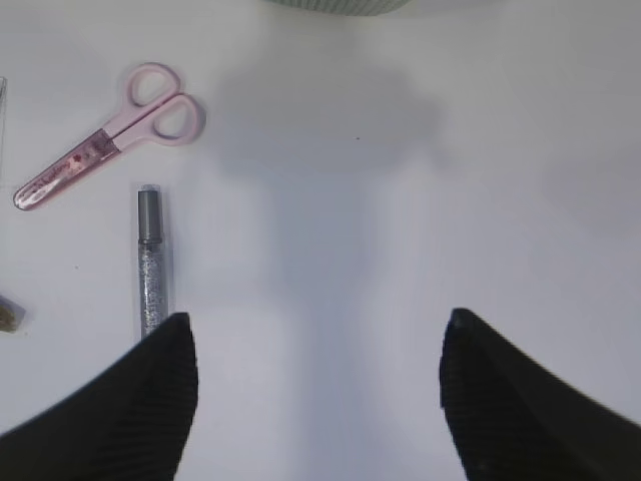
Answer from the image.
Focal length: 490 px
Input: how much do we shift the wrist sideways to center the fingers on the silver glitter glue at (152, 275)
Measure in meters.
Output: Left: 0.098 m
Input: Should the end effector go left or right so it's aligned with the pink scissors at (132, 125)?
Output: Left
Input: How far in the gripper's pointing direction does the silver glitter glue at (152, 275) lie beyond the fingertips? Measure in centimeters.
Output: Approx. 16.5 cm
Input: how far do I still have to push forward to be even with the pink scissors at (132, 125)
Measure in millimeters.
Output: Approx. 205 mm
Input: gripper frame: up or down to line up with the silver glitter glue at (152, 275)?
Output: Down
